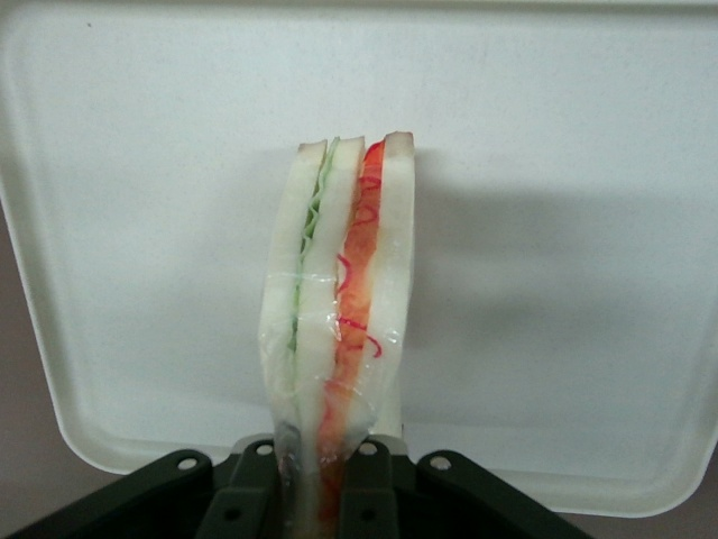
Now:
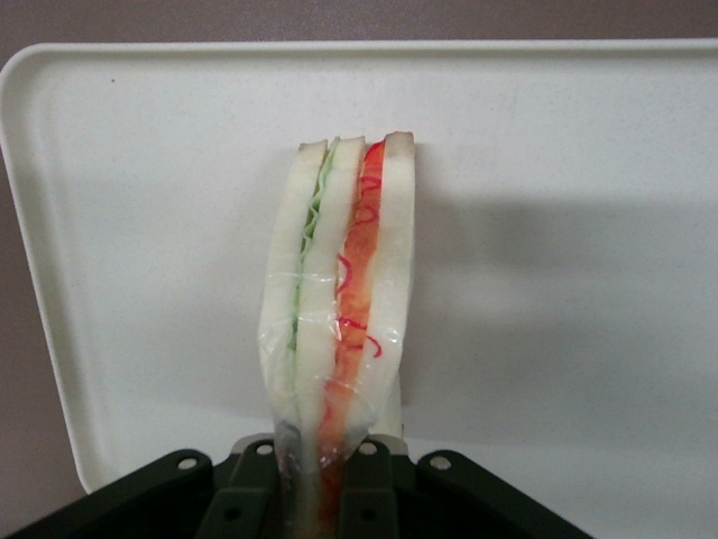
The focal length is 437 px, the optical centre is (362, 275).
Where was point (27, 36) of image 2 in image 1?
out of view
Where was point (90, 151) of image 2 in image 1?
[66, 98]
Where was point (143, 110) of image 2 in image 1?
[121, 57]
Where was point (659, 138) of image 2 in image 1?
[615, 91]
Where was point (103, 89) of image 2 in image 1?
[79, 33]
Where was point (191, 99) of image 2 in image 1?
[170, 46]
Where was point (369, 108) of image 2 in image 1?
[347, 58]
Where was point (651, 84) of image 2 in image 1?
[608, 40]
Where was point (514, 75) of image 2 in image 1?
[484, 28]
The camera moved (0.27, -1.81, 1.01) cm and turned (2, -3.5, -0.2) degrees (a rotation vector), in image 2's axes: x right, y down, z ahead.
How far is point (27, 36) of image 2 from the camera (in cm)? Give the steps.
In image 1: out of view, so can't triangulate
Depth by eye ≈ 19.8 cm
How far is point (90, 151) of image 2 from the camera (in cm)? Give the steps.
In image 1: (66, 98)
Lens distortion: small
Corrected for the turn = (66, 98) rotated by (-2, 3.5, 0.2) degrees = (107, 121)
Parallax in y = 121 − 151 = -30 px
Pixels from centre = 121 − 275 = -154 px
Depth = (focal length × move down − pixels from centre × move ahead) / parallax = (437 × (-1.81) − (-154) × 1.01) / (-30) = (-790.97 − (-155.54)) / (-30) = -635.43 / (-30) = 21.2 cm
